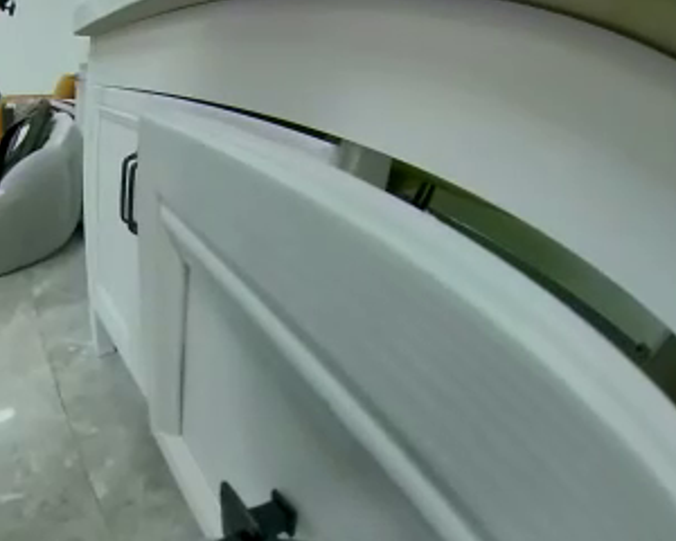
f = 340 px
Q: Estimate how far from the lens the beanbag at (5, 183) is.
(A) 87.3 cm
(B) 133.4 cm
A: A
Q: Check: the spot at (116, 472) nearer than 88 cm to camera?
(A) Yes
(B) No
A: A
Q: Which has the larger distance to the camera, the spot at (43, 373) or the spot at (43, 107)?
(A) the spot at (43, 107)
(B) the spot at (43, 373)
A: A
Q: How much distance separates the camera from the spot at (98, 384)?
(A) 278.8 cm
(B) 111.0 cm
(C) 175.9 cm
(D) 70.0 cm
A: D
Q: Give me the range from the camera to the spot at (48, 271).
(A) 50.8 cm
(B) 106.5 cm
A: B
